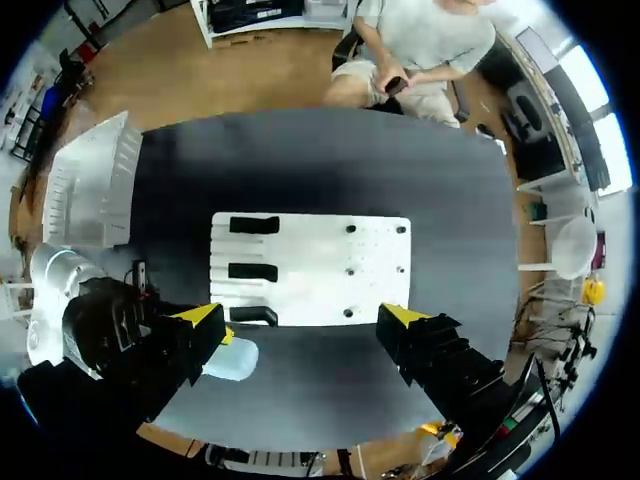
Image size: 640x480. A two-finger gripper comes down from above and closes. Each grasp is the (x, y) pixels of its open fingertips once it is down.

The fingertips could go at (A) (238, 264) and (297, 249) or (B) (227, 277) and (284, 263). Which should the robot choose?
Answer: B

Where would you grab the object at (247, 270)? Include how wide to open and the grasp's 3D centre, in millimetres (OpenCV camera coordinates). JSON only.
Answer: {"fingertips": [[254, 285], [255, 255]], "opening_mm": 41, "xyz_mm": [-72, 51, 278]}

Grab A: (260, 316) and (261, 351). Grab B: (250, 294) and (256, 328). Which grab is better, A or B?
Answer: B

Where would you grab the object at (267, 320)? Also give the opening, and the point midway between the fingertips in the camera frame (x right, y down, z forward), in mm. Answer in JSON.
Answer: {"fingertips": [[254, 298], [256, 326]], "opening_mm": 41, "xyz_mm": [-73, 110, 272]}

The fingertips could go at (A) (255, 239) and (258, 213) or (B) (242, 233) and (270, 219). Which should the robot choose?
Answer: A

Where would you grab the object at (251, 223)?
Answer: [[256, 241], [257, 211]]

